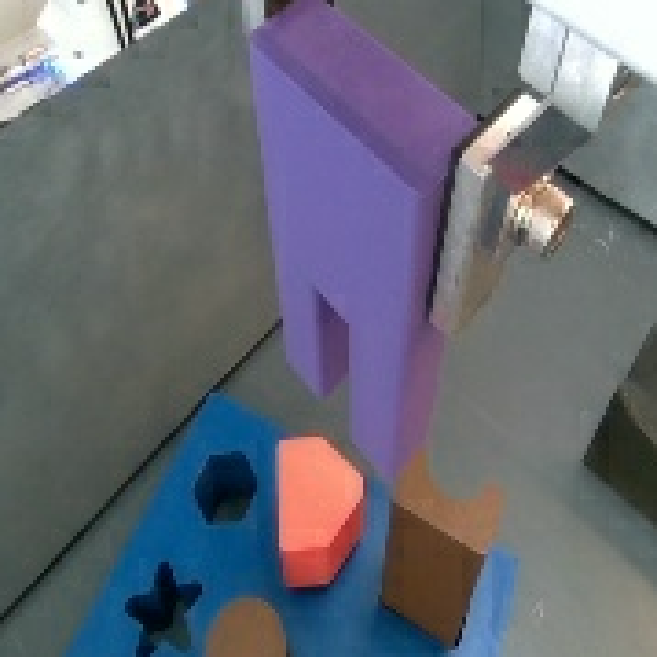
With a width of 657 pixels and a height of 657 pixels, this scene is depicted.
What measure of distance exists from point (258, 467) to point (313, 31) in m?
0.288

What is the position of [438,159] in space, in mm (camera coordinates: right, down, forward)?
(22, -26, 116)

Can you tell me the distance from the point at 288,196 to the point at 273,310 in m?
0.360

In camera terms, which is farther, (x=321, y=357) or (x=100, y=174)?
(x=100, y=174)

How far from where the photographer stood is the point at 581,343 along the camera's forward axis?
0.503 meters

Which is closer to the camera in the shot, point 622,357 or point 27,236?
point 27,236

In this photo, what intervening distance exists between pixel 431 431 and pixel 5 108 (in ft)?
1.741

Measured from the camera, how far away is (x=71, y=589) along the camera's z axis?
1.328ft

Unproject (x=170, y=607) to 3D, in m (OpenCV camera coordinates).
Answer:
(-0.099, 0.132, 0.362)

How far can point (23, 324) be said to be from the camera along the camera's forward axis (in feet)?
1.312

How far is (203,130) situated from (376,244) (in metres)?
0.377

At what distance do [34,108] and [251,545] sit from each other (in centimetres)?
27.3

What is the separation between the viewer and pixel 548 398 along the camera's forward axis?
0.476m

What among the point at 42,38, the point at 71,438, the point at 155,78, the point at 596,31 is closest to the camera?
the point at 596,31

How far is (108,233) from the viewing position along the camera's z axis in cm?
43.1

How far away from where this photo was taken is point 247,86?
495 millimetres

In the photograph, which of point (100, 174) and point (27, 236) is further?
point (100, 174)

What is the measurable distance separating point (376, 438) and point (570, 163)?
50.9 cm

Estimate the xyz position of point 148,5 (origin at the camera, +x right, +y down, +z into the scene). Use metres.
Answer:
(-0.178, -0.240, 0.566)

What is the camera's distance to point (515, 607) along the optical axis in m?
0.393

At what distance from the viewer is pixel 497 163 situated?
10.6cm

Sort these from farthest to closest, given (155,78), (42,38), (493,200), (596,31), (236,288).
(42,38) → (236,288) → (155,78) → (493,200) → (596,31)

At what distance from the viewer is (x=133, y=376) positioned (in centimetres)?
44.3
